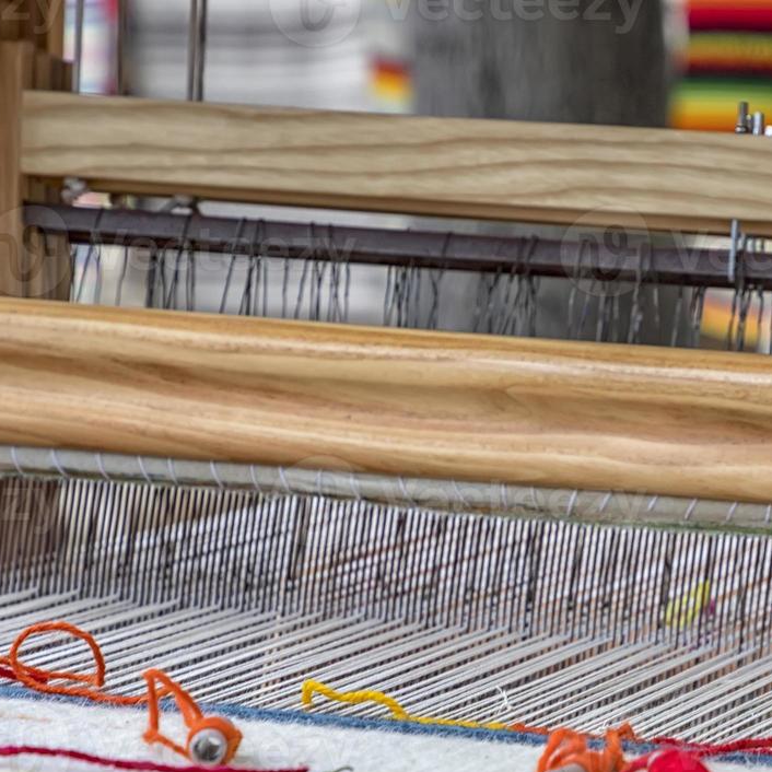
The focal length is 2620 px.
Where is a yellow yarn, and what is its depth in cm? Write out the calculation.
Position in the image: (387, 704)
Edges: (302, 688), (511, 728)
Size in the image = sqrt((511 - 302)^2 + (728 - 688)^2) = 213 px
Physical size ≈ 12.2 cm
Depth = focal length * physical size / size in the image = 2620 * 12.2 / 213 = 150.1 cm
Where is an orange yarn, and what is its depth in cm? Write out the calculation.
Position in the image: (587, 757)
Edges: (537, 762), (623, 753)
Size in the image = sqrt((623 - 537)^2 + (762 - 753)^2) = 86 px
Physical size ≈ 4.2 cm
Depth = focal length * physical size / size in the image = 2620 * 4.2 / 86 = 128.0 cm
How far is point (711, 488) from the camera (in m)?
1.645
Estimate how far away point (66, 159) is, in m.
1.917
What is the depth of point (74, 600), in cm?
183.0
